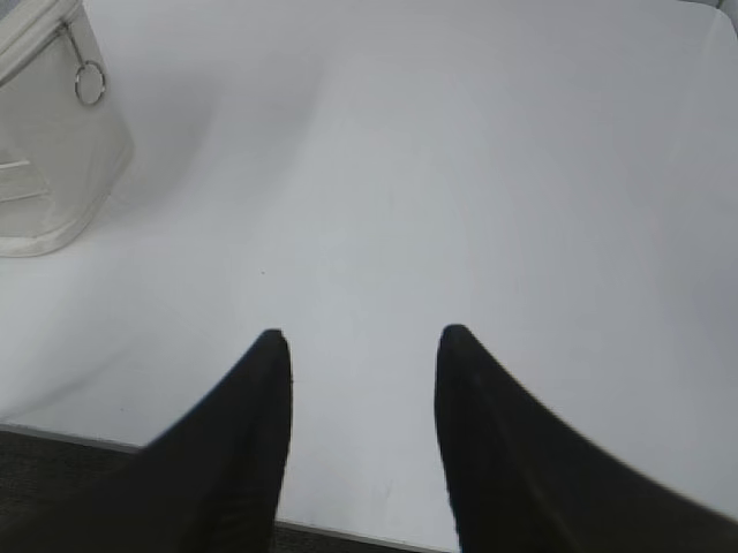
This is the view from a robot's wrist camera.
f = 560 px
the bag at (52, 150) left or right of hand: left
approach-axis distance from the jaw tips to the bag at (52, 150): 10.2 inches
